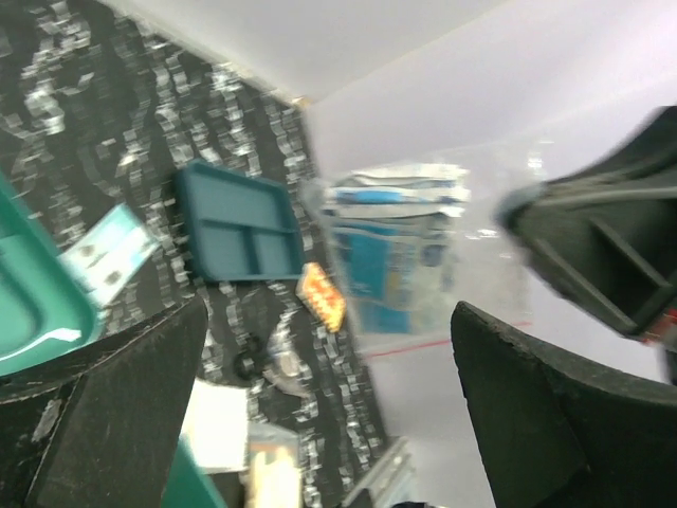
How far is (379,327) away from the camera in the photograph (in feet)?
0.62

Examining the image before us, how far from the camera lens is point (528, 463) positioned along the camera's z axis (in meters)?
0.09

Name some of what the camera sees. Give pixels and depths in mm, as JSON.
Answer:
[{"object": "orange blister pack", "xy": [323, 296], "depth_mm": 719}]

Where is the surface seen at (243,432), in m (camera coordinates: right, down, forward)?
(-0.102, 0.206, 0.485)

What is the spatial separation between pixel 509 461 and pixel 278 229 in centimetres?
56.8

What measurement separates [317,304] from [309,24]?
1.538 ft

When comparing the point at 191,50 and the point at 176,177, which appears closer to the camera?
the point at 176,177

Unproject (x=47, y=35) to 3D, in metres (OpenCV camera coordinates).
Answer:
(-0.291, -0.227, 0.420)

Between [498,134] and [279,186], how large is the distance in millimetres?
416

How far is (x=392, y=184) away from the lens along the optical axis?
151mm

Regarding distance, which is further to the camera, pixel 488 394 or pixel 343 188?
pixel 343 188

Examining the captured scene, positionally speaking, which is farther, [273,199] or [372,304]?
[273,199]

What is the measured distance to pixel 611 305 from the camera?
173 mm

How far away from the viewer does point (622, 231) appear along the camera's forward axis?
0.17 m

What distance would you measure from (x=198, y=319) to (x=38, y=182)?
0.33 metres

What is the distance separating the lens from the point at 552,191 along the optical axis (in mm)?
152

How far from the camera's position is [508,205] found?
0.15 m

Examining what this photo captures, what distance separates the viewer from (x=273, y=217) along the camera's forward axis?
2.221 ft
